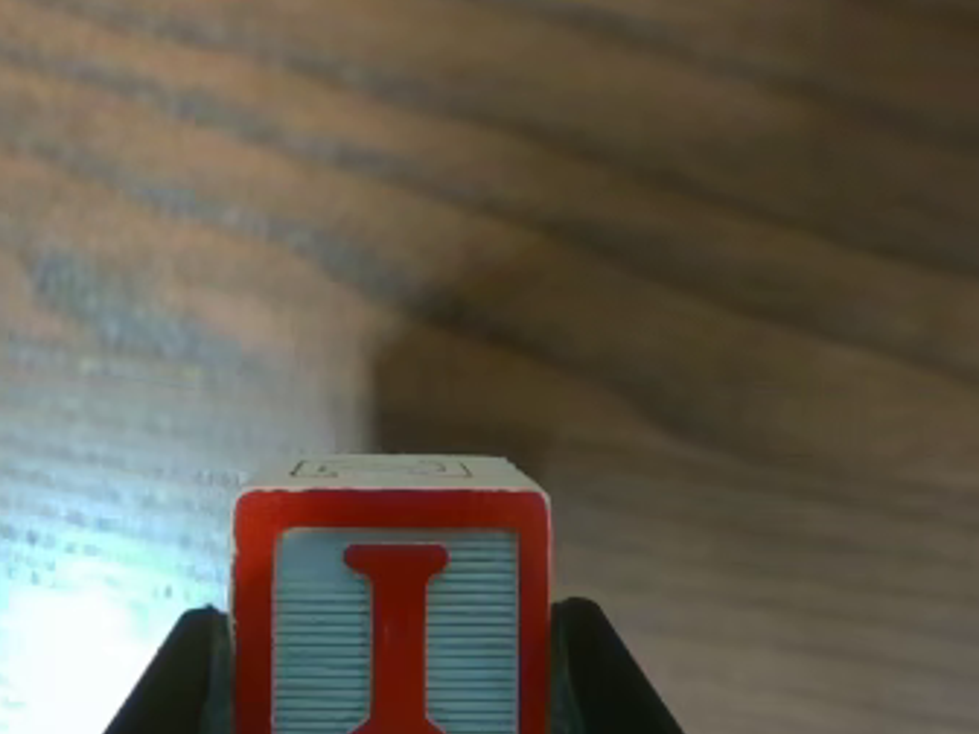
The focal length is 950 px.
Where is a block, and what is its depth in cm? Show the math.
Position in the image: (391, 546)
Edges: (237, 630), (546, 630)
Size in the image = 546 - 237 = 309 px
Physical size ≈ 2.7 cm
Depth = focal length · physical size / size in the image = 950 · 2.7 / 309 = 8.3 cm
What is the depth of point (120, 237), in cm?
14.2
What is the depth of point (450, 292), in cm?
14.0
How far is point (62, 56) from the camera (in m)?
0.141
